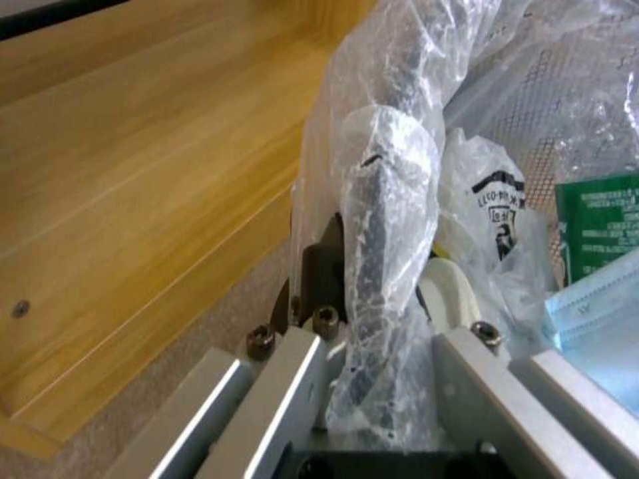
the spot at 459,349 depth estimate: 0.09 m.
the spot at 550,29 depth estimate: 0.16 m.
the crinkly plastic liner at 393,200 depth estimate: 0.10 m.
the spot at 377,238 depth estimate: 0.10 m.
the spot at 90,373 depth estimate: 0.31 m.
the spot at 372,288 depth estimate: 0.10 m.
